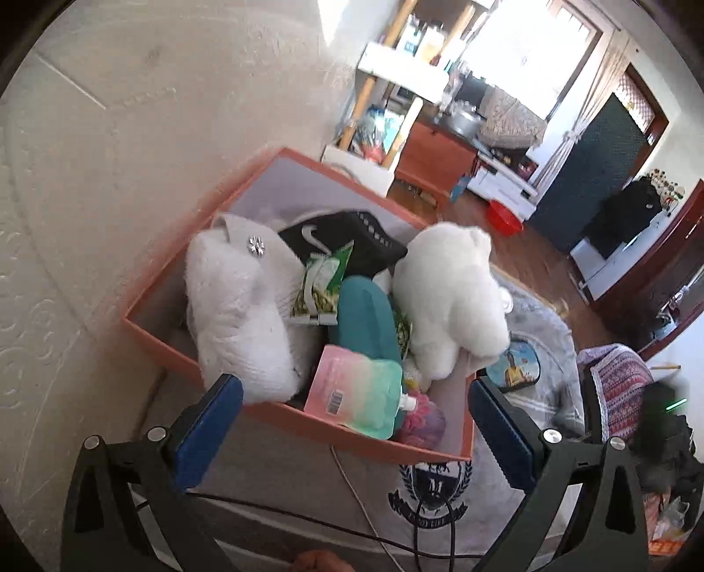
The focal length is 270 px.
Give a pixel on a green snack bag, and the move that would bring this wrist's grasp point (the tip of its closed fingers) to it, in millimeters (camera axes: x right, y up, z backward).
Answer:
(323, 281), offset (-27, 51, -154)

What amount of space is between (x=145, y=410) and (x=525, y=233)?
3.330 metres

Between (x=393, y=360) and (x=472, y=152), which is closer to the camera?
(x=393, y=360)

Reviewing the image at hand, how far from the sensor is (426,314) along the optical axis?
34.3 cm

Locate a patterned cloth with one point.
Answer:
(616, 387)

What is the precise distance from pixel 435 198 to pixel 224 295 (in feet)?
6.044

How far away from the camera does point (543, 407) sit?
0.468 meters

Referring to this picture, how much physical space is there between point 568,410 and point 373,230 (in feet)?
2.179

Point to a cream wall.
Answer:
[110, 175]

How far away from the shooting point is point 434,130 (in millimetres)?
1357

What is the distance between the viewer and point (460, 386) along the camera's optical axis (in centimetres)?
32.4

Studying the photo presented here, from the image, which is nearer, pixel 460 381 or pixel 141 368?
pixel 141 368

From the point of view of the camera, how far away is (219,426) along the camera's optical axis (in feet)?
0.268

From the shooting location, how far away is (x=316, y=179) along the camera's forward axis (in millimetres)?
391

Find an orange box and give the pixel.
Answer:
(281, 416)

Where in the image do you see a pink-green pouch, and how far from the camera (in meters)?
[356, 394], 0.222 meters

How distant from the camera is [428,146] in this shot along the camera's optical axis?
57.05 inches

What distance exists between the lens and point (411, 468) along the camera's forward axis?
1.094ft

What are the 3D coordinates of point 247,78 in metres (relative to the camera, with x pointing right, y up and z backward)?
(-0.107, 0.228, -0.199)

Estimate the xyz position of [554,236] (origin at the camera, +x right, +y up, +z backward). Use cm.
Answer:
(271.2, 80.4, -278.0)

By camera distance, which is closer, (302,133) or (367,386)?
(367,386)

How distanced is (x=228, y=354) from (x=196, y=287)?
47 mm
